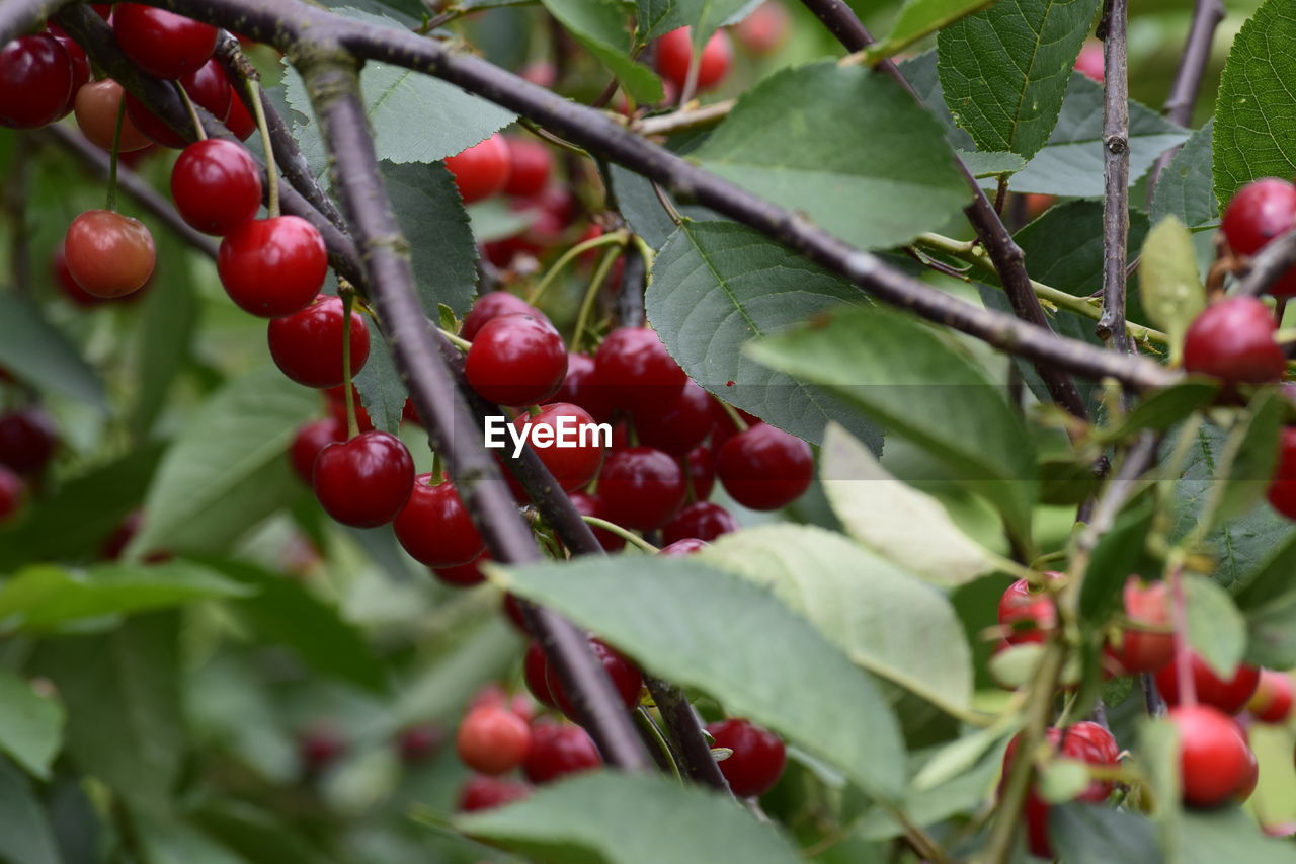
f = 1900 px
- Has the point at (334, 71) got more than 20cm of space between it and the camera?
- yes
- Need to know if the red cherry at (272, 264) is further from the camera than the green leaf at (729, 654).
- yes
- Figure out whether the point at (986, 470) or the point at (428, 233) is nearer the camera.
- The point at (986, 470), I think.
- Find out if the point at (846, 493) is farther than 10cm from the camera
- yes
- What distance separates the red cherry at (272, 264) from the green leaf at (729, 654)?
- Estimated: 13.6cm.
